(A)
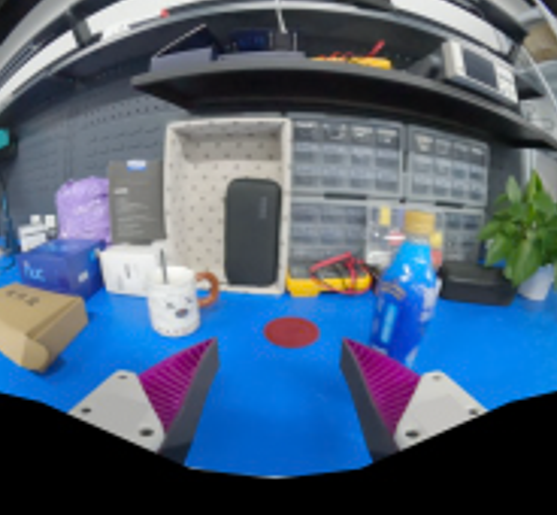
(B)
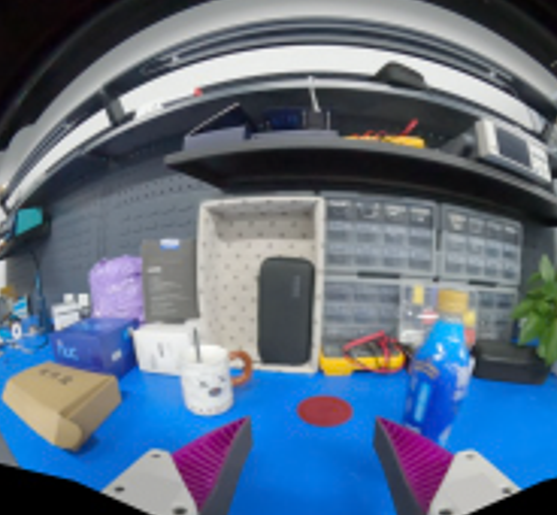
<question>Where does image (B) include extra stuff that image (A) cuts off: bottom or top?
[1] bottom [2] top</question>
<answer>2</answer>
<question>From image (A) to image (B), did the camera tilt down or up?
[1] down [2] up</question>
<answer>2</answer>
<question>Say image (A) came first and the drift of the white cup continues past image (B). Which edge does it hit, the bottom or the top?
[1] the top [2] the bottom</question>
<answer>2</answer>
